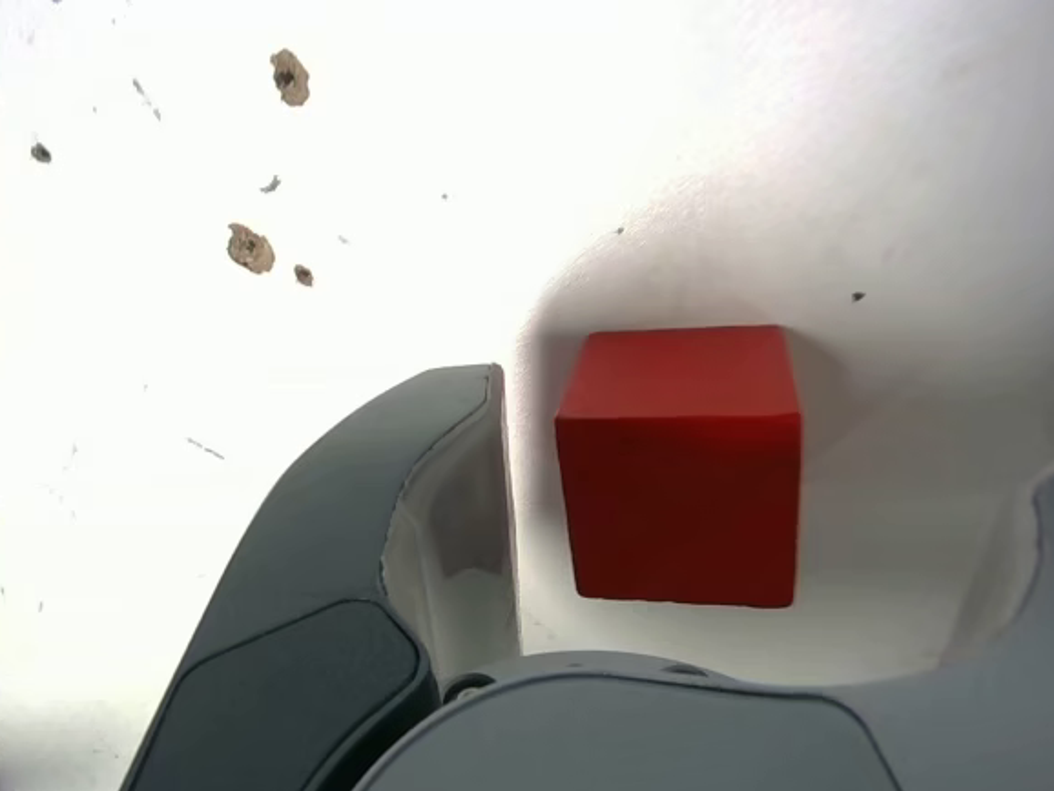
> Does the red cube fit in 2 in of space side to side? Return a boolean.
True
